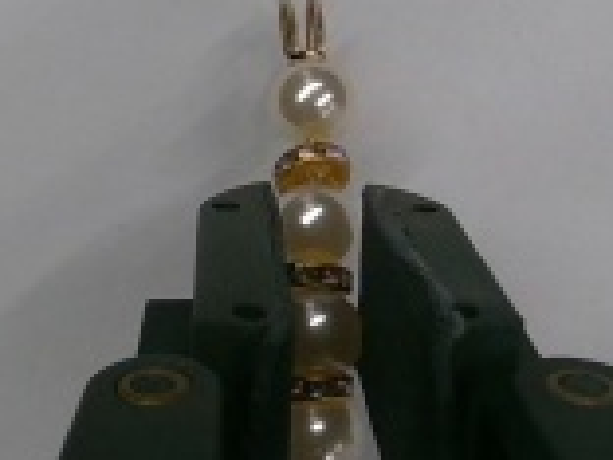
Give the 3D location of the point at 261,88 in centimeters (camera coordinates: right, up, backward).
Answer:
(-0.8, 2.3, -14.0)

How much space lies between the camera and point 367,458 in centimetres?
12.5

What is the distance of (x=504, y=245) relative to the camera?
136 millimetres

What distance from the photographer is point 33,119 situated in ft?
0.453

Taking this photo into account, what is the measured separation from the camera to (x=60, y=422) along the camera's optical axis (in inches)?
5.11

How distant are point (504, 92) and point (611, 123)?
0.018 metres

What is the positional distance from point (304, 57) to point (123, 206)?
1.49 inches

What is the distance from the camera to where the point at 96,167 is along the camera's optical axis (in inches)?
5.39

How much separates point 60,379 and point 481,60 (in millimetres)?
85

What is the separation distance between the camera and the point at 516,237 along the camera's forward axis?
0.137 metres

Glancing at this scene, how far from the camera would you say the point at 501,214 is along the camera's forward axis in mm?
137

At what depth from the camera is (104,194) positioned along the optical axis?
13.6cm

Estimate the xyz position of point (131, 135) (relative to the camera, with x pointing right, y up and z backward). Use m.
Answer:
(-0.029, 0.015, -0.138)

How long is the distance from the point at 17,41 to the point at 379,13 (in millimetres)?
60
